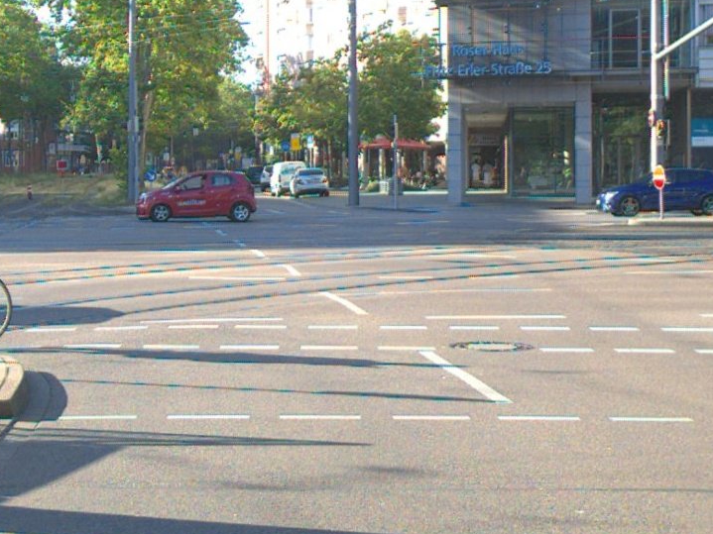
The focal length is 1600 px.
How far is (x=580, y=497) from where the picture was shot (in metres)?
7.81

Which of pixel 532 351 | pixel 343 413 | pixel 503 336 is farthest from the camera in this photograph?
pixel 503 336

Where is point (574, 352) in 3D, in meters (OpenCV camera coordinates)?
(1.87, 0.70, 13.93)

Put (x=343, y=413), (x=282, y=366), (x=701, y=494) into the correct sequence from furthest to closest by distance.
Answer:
(x=282, y=366) > (x=343, y=413) > (x=701, y=494)

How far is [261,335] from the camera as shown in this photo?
15.1 meters

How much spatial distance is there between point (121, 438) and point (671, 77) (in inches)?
2182

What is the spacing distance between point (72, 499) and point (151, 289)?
13.3 meters

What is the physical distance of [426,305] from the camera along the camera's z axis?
18.3 metres

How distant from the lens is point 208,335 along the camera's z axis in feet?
49.4

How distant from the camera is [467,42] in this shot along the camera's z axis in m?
64.5

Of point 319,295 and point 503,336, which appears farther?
point 319,295

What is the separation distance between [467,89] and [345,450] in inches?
2218

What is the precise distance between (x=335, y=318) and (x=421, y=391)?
18.5 ft

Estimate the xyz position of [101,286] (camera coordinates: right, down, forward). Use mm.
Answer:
(-3404, 250, 21302)

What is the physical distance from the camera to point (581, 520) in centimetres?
734

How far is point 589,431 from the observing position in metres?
9.77

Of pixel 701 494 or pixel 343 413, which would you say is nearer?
pixel 701 494

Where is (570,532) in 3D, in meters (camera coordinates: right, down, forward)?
(0.93, 1.10, 7.11)

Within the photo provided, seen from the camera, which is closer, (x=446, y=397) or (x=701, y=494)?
(x=701, y=494)

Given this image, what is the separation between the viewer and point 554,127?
68.6 meters

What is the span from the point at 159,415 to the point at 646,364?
4.64 meters

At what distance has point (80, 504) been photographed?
7.58 metres

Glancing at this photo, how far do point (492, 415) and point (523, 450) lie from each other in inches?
42.3
